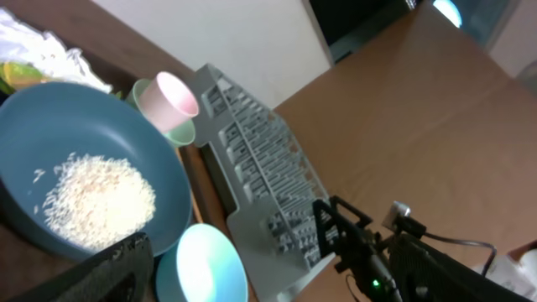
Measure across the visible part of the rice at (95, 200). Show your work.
Real size ≈ 10.2 cm
Edge pixels: (55, 186), (149, 219)
Apparent size = √((149 - 55)² + (219 - 186)²) = 100 px
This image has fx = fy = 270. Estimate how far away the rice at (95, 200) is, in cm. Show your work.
Depth = focal length × real size / apparent size = 270 × 10.2 / 100 = 27.5 cm
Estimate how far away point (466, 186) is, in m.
0.851
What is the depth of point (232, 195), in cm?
49.5
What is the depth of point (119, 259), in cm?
7.6
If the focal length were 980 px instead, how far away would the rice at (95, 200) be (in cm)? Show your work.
Depth = focal length × real size / apparent size = 980 × 10.2 / 100 = 100.0 cm
